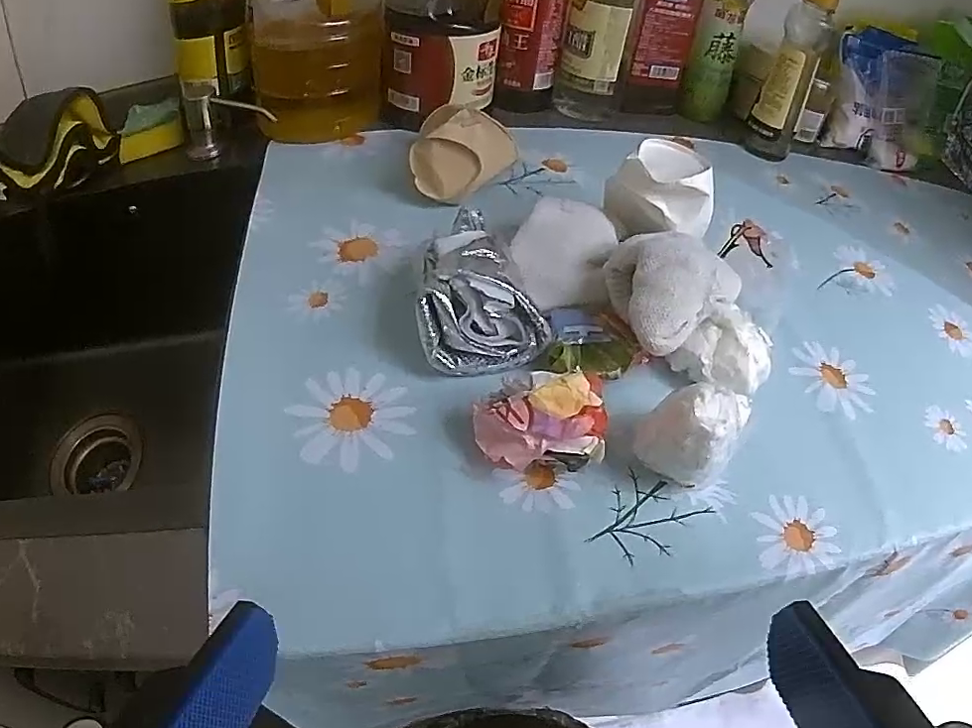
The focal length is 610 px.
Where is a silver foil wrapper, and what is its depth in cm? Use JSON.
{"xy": [482, 324], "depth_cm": 30.7}
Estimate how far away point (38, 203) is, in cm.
38.1
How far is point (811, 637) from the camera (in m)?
0.095
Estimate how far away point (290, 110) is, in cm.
42.7
